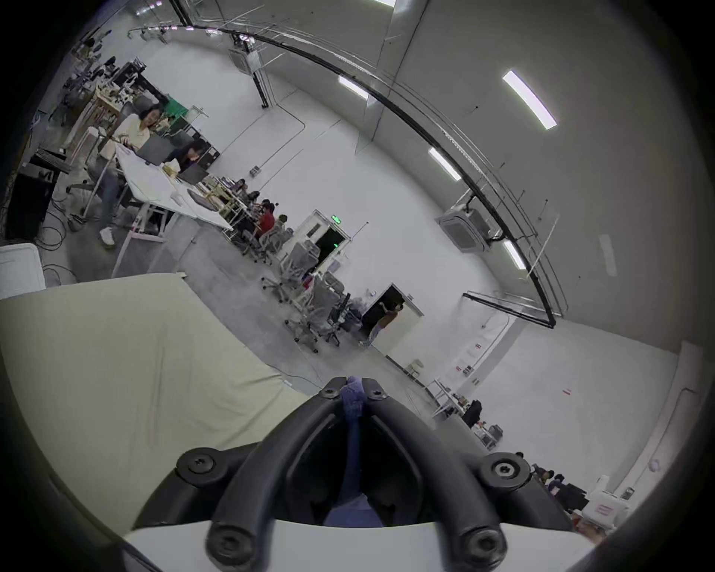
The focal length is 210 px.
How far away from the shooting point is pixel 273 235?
176.36 inches

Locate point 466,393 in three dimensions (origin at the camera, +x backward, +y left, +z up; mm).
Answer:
(-6254, -3842, -3741)

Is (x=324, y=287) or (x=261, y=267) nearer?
(x=324, y=287)

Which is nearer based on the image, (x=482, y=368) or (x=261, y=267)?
(x=261, y=267)

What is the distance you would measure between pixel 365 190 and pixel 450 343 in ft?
20.748

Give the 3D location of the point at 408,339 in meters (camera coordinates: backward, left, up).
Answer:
(-7.259, -1.808, -1.862)

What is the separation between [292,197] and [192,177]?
5119 mm

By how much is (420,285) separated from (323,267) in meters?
3.303

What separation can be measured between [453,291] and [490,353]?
8.573 feet

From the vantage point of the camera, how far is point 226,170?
5.823 meters

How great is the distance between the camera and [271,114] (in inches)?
221.62

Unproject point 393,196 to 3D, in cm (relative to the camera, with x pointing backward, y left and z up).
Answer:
(-655.4, -119.0, 300.4)

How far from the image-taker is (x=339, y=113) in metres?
5.876

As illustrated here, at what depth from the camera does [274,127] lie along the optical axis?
226.75 inches

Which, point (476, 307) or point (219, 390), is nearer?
point (219, 390)

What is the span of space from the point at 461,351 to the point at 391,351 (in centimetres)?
294.0

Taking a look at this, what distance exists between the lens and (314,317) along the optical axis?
288.4 centimetres

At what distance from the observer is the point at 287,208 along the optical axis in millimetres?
6328

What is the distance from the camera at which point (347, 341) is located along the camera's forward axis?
5201 millimetres

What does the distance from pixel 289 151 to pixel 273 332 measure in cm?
631.9

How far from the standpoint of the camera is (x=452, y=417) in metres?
1.229

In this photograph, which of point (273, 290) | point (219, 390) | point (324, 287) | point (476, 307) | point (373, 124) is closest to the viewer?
point (219, 390)

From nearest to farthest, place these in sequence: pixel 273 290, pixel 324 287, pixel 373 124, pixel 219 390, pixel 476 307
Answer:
pixel 219 390 → pixel 324 287 → pixel 273 290 → pixel 373 124 → pixel 476 307
